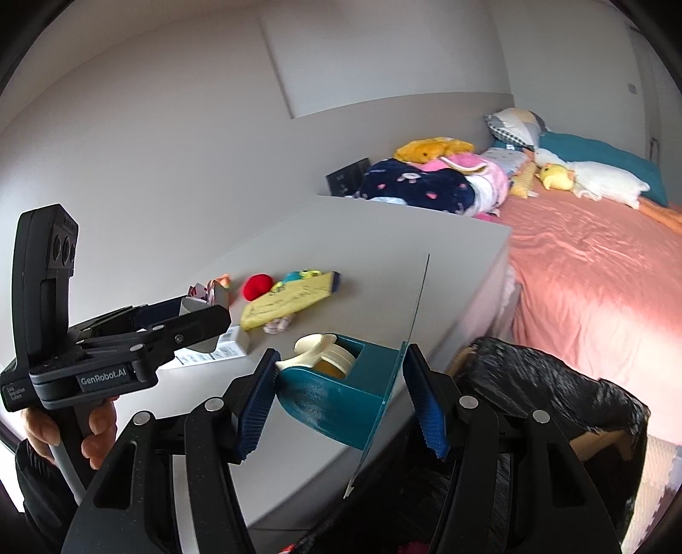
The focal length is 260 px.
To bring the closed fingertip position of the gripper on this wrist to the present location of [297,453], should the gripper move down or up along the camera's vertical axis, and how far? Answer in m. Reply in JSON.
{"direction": "down", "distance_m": 0.100}

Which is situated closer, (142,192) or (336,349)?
(336,349)

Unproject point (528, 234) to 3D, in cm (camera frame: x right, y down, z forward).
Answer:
(65.2, -18.7, 73.1)

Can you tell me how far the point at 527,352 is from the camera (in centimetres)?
26.9

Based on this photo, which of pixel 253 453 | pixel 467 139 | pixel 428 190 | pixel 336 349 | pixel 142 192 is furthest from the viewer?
pixel 467 139

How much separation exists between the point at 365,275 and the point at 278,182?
0.388m

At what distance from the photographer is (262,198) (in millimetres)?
575

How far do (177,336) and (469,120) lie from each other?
5.200ft

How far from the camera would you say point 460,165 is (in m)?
0.700

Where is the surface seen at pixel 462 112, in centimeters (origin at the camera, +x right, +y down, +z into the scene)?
(62.7, -91.2, 103.4)

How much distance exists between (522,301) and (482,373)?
0.496 m

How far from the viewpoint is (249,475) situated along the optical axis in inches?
6.77

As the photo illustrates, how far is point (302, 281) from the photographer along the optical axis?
293 mm

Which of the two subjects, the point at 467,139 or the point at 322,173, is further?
the point at 467,139

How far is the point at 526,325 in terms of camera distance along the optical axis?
26.61 inches

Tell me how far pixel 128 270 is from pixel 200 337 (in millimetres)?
461

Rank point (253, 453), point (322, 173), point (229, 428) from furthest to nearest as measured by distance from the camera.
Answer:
point (322, 173)
point (253, 453)
point (229, 428)

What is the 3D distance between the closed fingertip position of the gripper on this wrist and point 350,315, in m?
0.164

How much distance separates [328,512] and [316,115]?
0.782 m

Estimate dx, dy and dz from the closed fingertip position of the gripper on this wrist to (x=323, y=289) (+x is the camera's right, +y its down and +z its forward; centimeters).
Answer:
(-2.0, -3.5, 14.2)

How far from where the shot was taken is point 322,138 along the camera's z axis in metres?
0.615

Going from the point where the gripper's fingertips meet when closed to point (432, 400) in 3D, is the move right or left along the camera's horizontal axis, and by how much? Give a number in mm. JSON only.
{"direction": "right", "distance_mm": 29}

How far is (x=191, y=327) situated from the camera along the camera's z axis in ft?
0.415

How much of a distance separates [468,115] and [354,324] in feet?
4.723

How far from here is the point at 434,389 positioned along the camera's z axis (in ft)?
0.263

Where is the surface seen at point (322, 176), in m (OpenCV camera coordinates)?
(-0.053, -0.301, 0.662)
